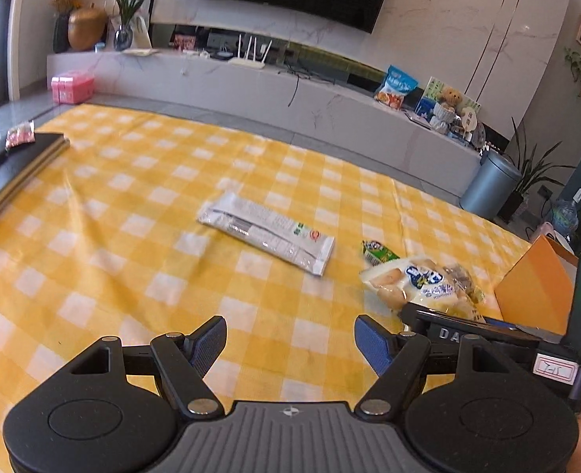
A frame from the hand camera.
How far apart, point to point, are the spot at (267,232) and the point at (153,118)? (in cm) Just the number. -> 33.3
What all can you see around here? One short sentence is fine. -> I can see a checked tablecloth, a pale flat rectangular block, some colourful packets, spiky-leaved plants, a cardboard-coloured box and a black gripper.
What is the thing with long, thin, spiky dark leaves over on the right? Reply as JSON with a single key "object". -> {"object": "plant"}
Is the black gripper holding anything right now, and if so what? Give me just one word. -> Nothing
